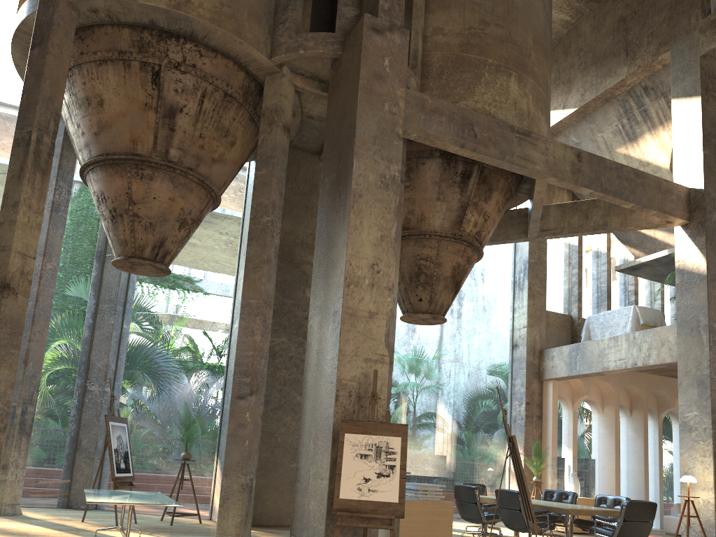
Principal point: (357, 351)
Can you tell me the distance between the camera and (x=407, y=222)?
33.3ft

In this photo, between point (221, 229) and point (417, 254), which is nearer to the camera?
point (417, 254)

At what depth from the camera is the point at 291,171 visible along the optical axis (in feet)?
34.9

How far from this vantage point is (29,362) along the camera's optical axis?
931cm

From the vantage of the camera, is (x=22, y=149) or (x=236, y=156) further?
(x=236, y=156)

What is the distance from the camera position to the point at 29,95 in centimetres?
713

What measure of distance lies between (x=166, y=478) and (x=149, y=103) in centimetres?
3323

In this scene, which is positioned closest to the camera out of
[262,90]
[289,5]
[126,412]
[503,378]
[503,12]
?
[289,5]

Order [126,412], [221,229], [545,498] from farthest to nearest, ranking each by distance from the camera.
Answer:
[221,229] > [126,412] > [545,498]

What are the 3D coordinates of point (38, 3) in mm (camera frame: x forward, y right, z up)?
(7630, -3972, 4318)

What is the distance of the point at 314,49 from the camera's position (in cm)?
802

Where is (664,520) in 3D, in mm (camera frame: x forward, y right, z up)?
(14105, 7038, -3879)

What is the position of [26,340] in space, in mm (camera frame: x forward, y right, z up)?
(9348, -5047, 174)

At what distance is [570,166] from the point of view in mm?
9789

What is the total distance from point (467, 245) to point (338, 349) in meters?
4.52

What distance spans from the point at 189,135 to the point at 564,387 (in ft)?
34.4

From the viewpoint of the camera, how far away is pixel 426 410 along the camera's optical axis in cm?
5441

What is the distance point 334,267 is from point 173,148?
119 inches

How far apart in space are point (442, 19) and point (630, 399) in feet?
34.5

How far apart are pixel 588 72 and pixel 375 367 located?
10.7 meters

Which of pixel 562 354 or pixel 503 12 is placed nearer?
pixel 503 12

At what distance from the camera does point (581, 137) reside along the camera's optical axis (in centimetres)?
1458

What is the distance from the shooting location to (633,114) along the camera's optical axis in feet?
43.7
